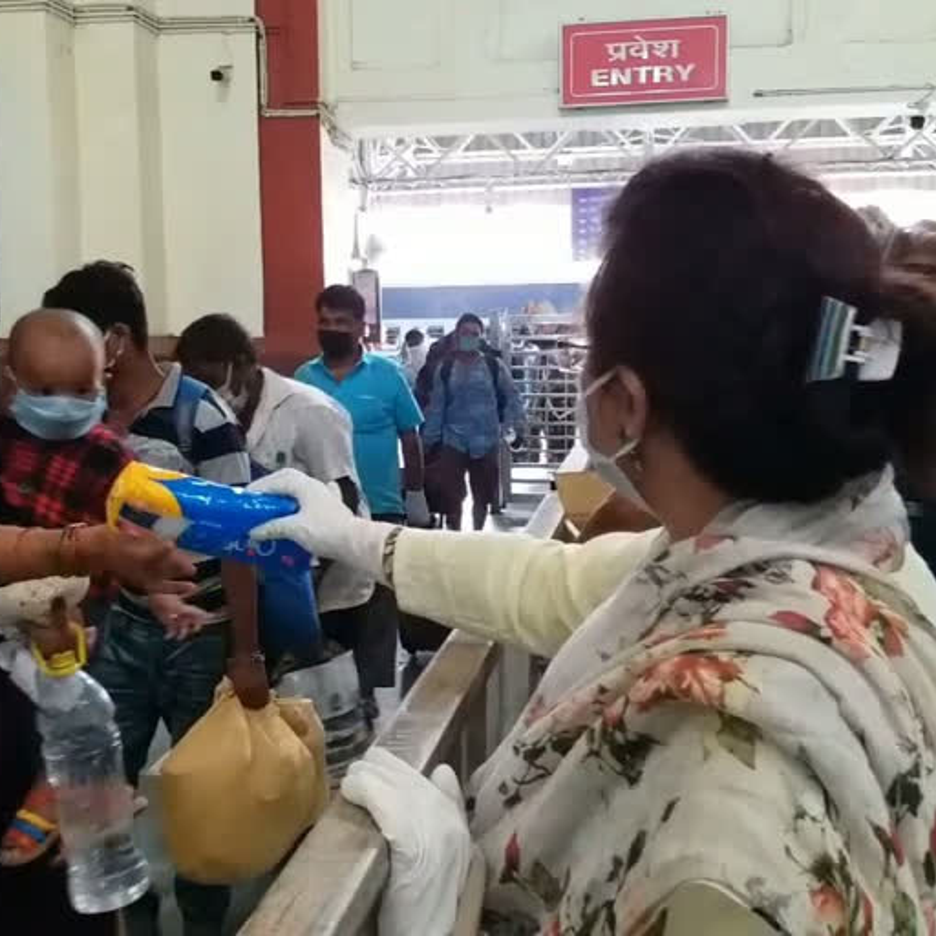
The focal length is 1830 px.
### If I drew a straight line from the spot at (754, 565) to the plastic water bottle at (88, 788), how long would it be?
1.05 m

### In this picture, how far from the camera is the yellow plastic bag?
2.35 m

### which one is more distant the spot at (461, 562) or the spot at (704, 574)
the spot at (461, 562)

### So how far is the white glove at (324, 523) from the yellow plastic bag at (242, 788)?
0.44 m

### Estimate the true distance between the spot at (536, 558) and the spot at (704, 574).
0.49 m

